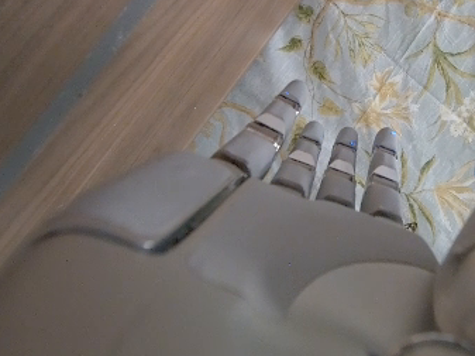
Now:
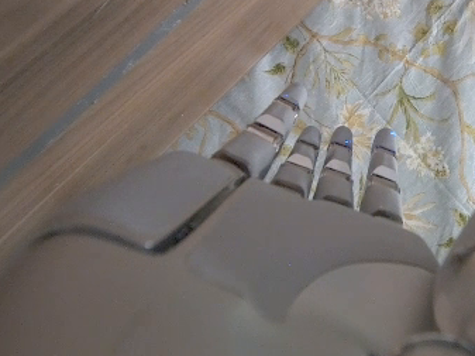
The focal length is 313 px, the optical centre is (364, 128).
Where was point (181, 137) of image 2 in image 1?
[197, 135]
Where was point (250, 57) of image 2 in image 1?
[260, 33]
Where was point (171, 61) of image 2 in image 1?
[172, 34]
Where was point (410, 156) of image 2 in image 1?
[454, 121]
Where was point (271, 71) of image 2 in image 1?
[286, 47]
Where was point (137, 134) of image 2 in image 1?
[146, 135]
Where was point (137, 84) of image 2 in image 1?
[134, 67]
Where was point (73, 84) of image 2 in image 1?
[46, 67]
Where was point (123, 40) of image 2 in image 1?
out of view
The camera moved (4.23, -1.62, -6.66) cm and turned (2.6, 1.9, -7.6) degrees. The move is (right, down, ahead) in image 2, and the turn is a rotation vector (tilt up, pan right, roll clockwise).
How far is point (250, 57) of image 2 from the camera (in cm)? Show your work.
Match in image 1: (260, 33)
Lens distortion: small, but non-square pixels can throw off triangulation
Depth ~ 47.7 cm
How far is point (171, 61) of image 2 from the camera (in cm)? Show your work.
Match in image 1: (172, 34)
Lens distortion: small, but non-square pixels can throw off triangulation
Depth ~ 31.7 cm
